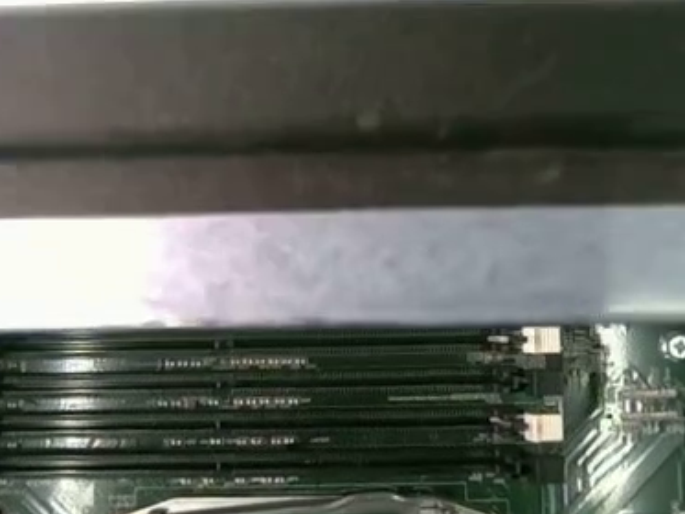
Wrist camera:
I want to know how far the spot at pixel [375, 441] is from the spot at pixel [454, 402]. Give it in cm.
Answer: 2.2 centimeters
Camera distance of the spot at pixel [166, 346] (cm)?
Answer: 18.8 centimeters
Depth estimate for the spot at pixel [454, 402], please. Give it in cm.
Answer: 18.5 centimeters
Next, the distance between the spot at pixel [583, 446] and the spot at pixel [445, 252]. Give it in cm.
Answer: 16.4 centimeters
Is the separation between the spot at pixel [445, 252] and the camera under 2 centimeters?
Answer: No
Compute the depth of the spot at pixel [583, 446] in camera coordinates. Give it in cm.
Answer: 18.7 centimeters
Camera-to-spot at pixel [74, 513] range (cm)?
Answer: 18.5 centimeters
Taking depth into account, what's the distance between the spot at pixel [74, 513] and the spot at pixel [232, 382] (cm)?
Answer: 5.3 centimeters
